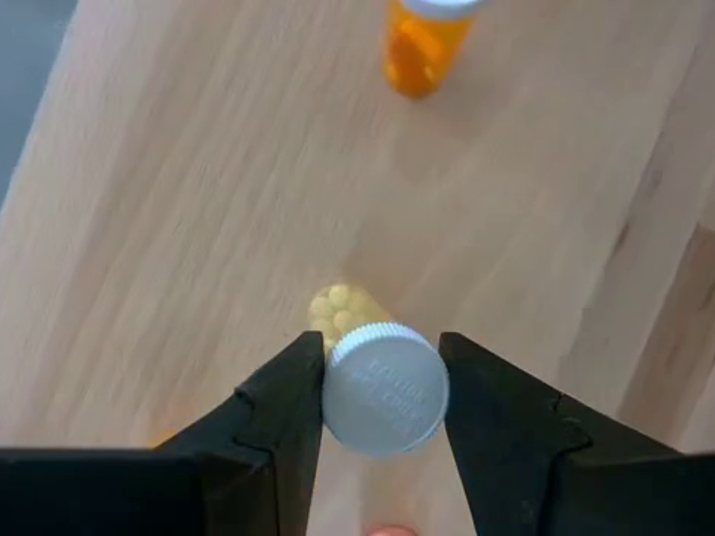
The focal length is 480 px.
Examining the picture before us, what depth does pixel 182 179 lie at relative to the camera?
0.152 m

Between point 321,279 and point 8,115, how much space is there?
1.167 m

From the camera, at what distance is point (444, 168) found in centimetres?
15.3

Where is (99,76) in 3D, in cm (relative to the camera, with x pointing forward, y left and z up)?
(15.8, 8.6, 6.4)

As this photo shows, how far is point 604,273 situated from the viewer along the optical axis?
1.003 ft

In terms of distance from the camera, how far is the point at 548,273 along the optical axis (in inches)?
6.36

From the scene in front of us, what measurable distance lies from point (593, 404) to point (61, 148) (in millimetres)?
317

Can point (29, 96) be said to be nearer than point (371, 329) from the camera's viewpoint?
No

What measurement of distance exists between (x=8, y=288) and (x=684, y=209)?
35.6 centimetres

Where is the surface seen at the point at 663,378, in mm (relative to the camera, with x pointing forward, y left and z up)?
(307, -194, -70)

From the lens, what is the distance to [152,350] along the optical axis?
0.513 ft

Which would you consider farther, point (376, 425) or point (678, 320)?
point (678, 320)

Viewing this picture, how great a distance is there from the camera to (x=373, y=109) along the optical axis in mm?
151

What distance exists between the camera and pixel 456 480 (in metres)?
0.160

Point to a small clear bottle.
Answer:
[346,316]

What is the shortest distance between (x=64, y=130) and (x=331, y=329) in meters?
0.111

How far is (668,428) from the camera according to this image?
0.308m

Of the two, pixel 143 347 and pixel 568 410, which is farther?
pixel 143 347
